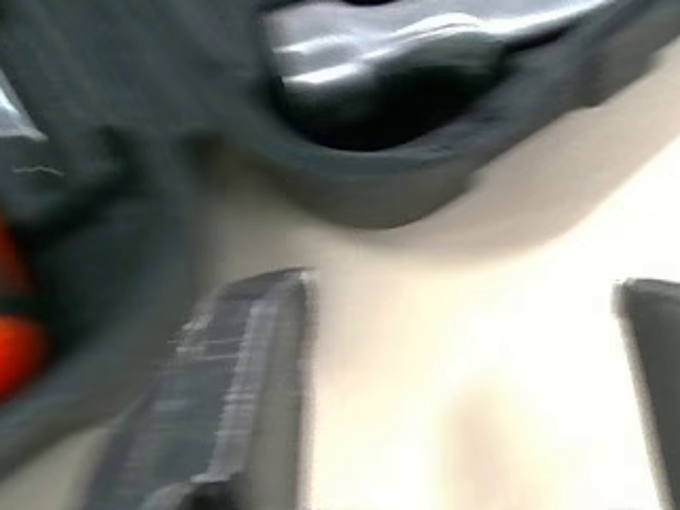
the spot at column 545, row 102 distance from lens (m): 0.148
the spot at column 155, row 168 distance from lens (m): 0.150
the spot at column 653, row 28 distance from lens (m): 0.157
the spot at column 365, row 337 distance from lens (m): 0.156
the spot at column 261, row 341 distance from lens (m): 0.078
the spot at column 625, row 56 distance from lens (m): 0.159
